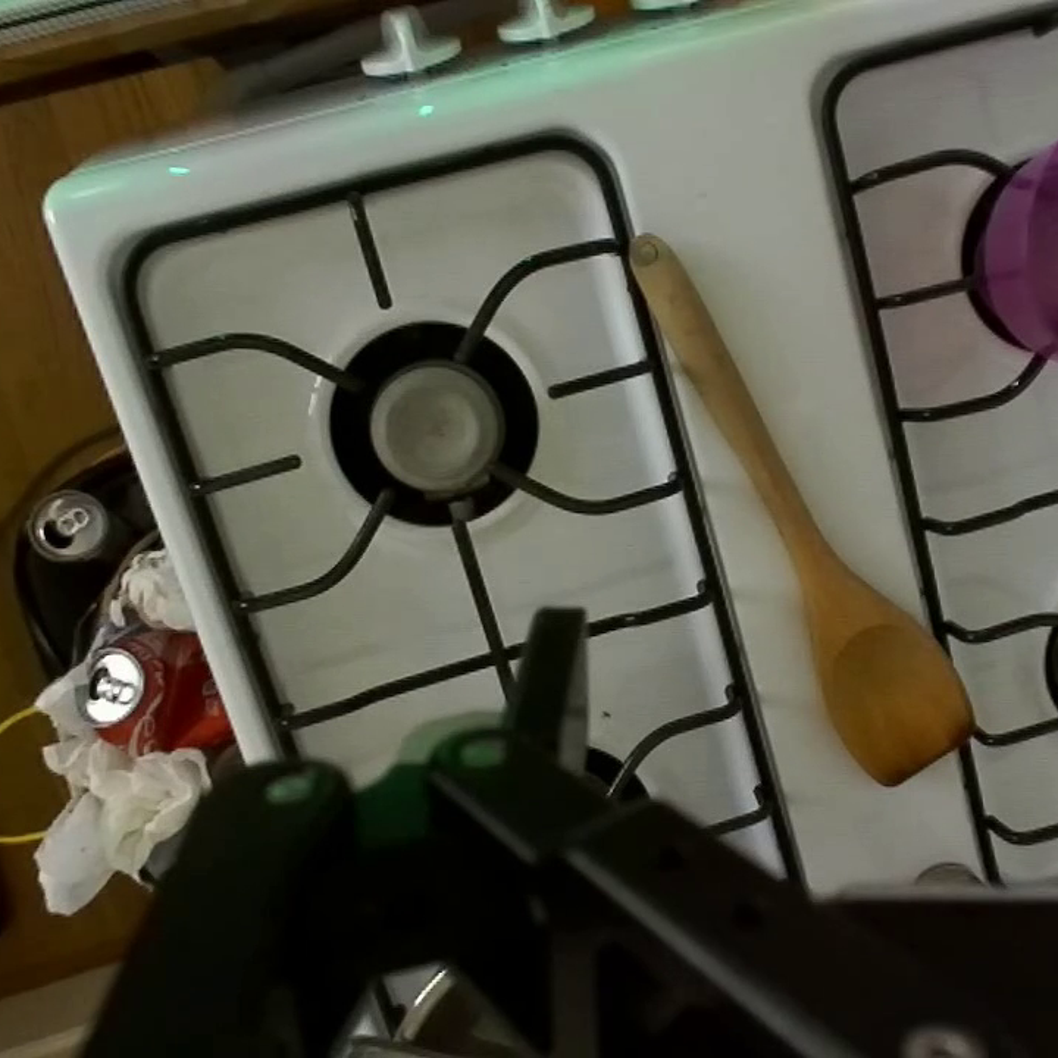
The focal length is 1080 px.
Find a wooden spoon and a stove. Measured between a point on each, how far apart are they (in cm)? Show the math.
Wooden spoon: pixel (898, 707), depth ≈ 55.7 cm
Stove: pixel (434, 457), depth ≈ 52.5 cm
Gap in the image plane ≈ 26.6 cm
Depth gap = 55.7 − 52.5 = 3.2 cm
Straight-line distance = √(gap in the image plane² + depth gap²) = √(26.6² + 3.2²) = 26.8 cm
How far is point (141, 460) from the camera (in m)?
0.50
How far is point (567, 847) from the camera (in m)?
0.09
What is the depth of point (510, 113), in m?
0.50
